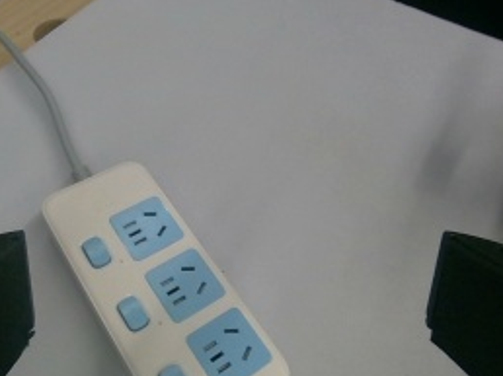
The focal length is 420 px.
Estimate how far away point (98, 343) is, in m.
0.242
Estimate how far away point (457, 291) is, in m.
0.075
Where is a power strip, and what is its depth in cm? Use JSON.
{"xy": [207, 365], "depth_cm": 21.4}
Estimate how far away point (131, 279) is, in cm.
23.3
